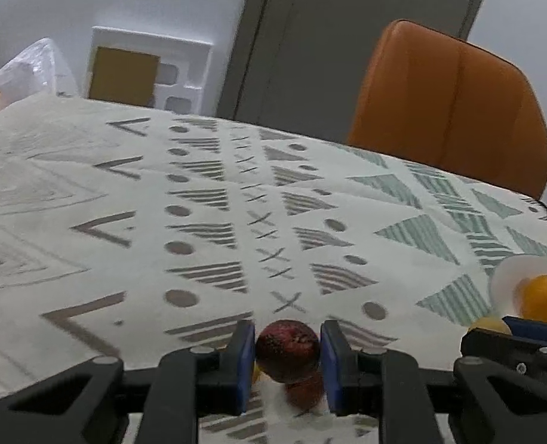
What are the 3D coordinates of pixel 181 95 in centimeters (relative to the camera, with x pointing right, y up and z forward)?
(-34.5, 47.5, 159.8)

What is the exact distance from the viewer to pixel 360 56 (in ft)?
5.281

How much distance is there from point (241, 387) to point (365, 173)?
1.253 ft

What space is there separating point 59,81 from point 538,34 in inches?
64.00

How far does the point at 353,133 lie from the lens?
2.201 ft

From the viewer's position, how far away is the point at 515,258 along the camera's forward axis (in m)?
0.320

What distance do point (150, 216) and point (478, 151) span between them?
720 millimetres

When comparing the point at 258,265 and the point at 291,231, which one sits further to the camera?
the point at 291,231

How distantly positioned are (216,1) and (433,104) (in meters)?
1.037

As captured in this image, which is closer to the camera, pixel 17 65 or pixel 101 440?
pixel 101 440

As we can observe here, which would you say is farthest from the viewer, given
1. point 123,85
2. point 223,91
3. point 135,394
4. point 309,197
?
point 223,91

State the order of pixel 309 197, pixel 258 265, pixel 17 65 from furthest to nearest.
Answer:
1. pixel 17 65
2. pixel 309 197
3. pixel 258 265

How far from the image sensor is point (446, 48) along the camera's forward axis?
0.746 metres

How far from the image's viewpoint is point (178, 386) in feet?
0.275

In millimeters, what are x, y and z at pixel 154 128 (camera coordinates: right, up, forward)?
(-118, 92, 421)

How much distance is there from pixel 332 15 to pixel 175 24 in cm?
57.6

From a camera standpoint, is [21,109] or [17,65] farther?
[17,65]

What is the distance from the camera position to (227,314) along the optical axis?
24.2 centimetres

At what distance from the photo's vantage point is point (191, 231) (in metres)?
0.300

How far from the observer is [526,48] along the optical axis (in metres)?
1.246

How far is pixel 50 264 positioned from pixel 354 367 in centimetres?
20.2

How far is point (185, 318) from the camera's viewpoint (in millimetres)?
231

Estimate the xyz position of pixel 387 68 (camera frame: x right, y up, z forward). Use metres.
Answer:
(0.180, 0.245, 0.665)
